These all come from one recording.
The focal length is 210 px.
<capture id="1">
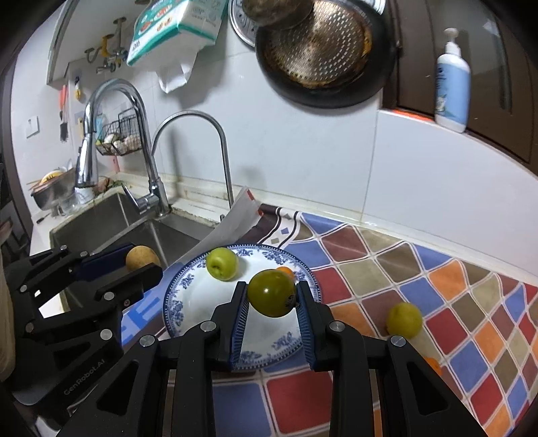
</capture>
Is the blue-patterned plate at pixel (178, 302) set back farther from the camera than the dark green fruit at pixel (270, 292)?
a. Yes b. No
a
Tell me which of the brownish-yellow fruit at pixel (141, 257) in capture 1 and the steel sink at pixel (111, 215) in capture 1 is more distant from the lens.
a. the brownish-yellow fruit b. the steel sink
b
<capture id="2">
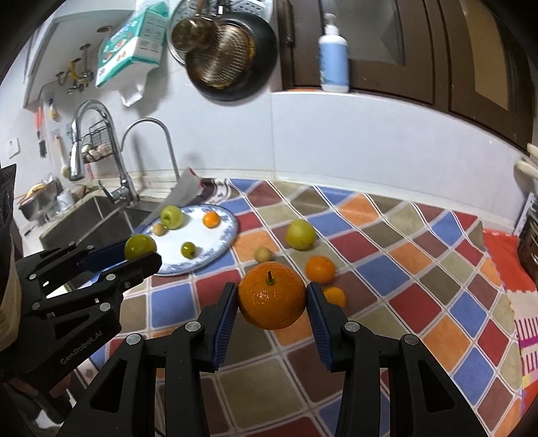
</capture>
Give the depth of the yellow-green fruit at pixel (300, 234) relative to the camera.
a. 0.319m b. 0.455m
a
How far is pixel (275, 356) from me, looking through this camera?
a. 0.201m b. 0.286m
a
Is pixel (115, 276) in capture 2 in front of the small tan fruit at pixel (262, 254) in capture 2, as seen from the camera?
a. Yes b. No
a
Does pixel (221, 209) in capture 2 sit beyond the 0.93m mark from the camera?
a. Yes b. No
b
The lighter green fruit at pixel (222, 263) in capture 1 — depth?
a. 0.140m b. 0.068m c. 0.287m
c
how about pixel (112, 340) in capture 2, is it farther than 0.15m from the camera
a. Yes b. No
a
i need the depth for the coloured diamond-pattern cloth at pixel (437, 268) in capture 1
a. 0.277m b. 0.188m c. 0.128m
a
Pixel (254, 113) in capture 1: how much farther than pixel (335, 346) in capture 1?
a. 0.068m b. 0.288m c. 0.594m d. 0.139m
b
